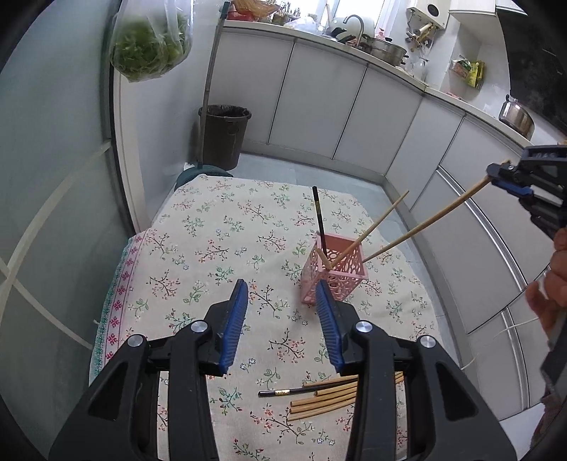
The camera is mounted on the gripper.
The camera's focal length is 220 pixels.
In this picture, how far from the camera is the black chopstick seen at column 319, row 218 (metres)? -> It's about 0.326 m away.
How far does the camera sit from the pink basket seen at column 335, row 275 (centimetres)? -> I'd say 28.7 cm.
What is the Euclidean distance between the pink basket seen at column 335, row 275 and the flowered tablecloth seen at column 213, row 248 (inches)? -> I'd say 8.9 in.
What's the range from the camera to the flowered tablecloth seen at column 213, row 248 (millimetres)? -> 388 mm from the camera.
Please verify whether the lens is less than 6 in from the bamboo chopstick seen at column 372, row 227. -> Nope.
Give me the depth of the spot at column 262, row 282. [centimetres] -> Looks like 36.3 cm.
